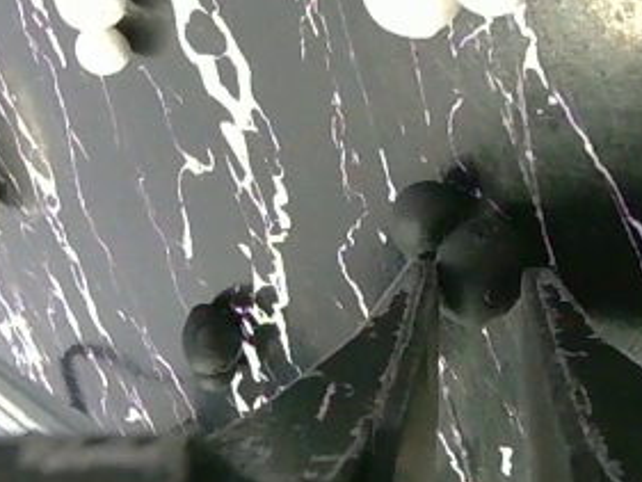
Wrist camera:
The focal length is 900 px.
**Question:** Distance of the surface at (71, 181) from the lens?
**Answer:** The z-distance from the camera to the surface at (71, 181) is 32 cm.

**Question:** Work out how far the surface at (193, 206) is from the camera's viewpoint.
**Answer:** In this image, the depth of the surface at (193, 206) is roughly 25 cm.

**Question:** Which object lies further away from the lens, the surface at (10, 138) or the surface at (437, 103)?
**Answer:** Given the surface at (10, 138) and the surface at (437, 103), the farther one from the lens is the surface at (10, 138).

**Question:** Is the surface at (538, 165) more remote from the camera than the surface at (252, 106)? Yes or no?
**Answer:** No

**Question:** Give me the depth of the surface at (163, 268).
**Answer:** The surface at (163, 268) appears at a camera distance of 29 cm.

**Question:** Next, the distance between the surface at (10, 138) and the surface at (193, 206).
**Answer:** As the crow flies, the surface at (10, 138) to the surface at (193, 206) is 13 cm.

